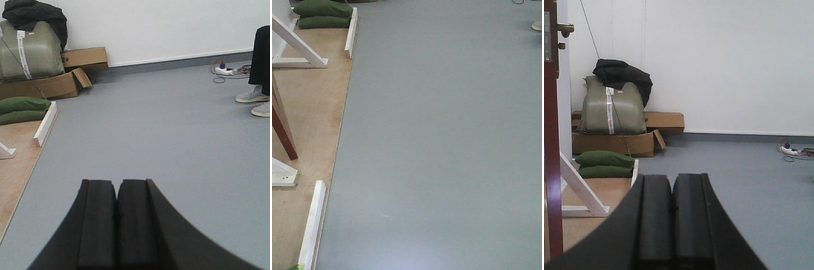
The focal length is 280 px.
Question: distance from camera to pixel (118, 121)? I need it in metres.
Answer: About 2.19 metres.

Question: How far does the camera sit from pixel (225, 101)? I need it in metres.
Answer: About 2.32 metres.

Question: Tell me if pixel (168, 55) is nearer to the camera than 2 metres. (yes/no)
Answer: No.

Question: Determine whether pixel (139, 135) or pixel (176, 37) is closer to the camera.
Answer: Pixel (139, 135).

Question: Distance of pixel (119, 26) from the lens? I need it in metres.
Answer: About 2.95 metres.

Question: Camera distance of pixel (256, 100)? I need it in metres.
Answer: About 2.27 metres.

